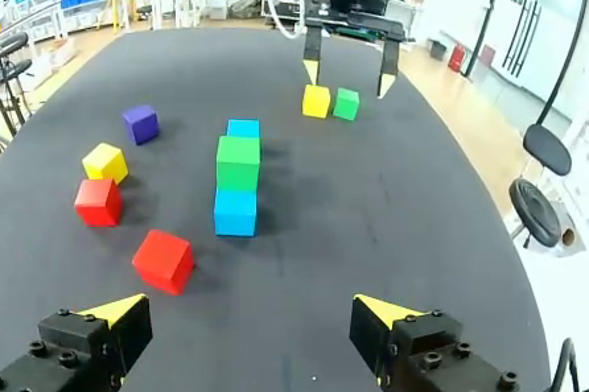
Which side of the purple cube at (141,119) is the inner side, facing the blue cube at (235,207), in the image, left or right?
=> right
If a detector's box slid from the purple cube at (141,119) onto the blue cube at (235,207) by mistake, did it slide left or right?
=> right
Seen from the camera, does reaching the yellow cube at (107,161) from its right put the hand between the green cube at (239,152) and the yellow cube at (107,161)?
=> yes
